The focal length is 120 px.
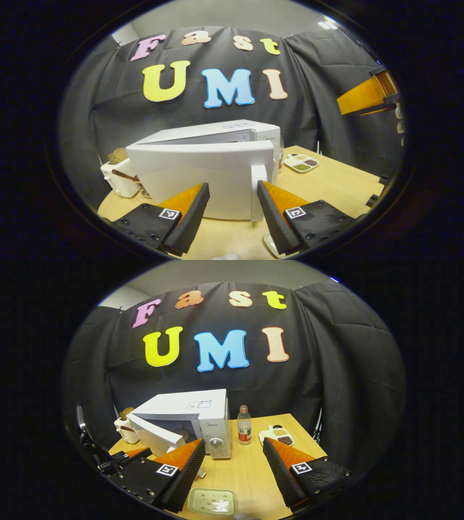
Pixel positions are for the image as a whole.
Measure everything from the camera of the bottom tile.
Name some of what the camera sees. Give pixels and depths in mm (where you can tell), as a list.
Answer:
- empty pale tray (213, 501)
- wooden table (246, 472): 319 mm
- water bottle (244, 429)
- white microwave (203, 411): 345 mm

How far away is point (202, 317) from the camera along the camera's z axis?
614 millimetres

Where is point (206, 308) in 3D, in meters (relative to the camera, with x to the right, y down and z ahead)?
(-0.184, -0.676, 0.596)

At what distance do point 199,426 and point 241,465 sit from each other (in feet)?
0.779

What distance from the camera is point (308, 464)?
6.1 cm

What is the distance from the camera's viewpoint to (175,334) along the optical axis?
2.044ft

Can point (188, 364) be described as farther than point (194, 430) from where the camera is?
Yes

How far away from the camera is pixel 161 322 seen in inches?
22.86

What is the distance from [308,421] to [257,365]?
0.644 m

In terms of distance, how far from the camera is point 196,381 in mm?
723

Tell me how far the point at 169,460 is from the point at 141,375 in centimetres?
88.8

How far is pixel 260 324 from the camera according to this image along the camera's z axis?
651mm

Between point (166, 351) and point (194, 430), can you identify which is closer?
point (194, 430)

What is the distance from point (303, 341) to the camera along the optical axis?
653 millimetres

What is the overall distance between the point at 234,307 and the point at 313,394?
2.990ft

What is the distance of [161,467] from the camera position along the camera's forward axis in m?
0.060

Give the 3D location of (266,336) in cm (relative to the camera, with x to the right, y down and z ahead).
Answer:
(22.8, -42.7, 67.2)

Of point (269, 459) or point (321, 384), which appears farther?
point (321, 384)
